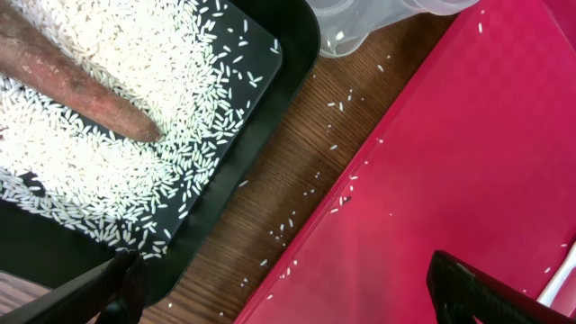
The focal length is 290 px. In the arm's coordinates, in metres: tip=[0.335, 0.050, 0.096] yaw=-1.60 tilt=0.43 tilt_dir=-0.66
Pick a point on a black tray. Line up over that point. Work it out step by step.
Black tray: at (49, 253)
Going straight down, the gripper lands at: (244, 194)
Gap right in the image ≈ -0.106 m
Gap up in the image ≈ -0.023 m
Image right, in the arm's axes = (cos(yaw), sin(yaw)) = (cos(-1.60), sin(-1.60)) = (-0.029, -1.000)
Image up, in the arm's axes = (-sin(yaw), cos(yaw)) = (1.000, -0.029)
Move = gap right * image right + gap up * image up = -0.106 * (-0.029, -1.000) + (-0.023) * (1.000, -0.029) = (-0.020, 0.107) m
Target = tip + move = (0.335, 0.050) + (-0.020, 0.107) = (0.315, 0.157) m
Distance to move = sqrt((-0.020)^2 + 0.107^2) = 0.109 m
Lined up already (within 0.02 m)? 0.109 >= 0.02, so no
